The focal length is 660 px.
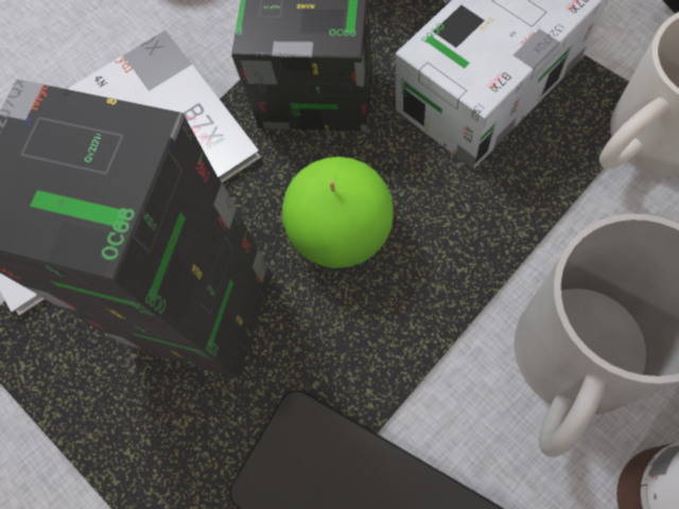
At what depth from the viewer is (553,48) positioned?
0.399 metres

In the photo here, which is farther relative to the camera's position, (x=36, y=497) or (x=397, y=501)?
(x=36, y=497)

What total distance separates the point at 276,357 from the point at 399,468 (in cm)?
10.0

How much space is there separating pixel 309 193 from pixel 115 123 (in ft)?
0.487

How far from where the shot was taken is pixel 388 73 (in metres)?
0.480

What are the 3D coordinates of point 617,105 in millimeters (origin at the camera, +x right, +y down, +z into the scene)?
(185, -99, 439)

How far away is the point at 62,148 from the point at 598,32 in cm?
39.2

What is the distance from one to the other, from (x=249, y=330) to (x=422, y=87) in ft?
0.610

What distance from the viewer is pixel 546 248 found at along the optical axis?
0.426 metres

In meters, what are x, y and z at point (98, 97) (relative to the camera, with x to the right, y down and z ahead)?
(-0.094, -0.061, 0.257)

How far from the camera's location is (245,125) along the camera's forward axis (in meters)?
0.474

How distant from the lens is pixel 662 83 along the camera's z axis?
1.215ft

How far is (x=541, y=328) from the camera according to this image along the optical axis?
0.331m

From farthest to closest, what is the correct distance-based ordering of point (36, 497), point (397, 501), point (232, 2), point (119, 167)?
1. point (232, 2)
2. point (36, 497)
3. point (397, 501)
4. point (119, 167)

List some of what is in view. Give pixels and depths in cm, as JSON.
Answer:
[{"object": "box", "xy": [489, 67], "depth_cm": 39.8}, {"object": "mug", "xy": [660, 105], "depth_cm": 37.4}]

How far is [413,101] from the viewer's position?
43.8 cm

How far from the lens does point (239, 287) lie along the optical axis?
36.9 centimetres

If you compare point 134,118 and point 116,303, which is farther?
point 116,303
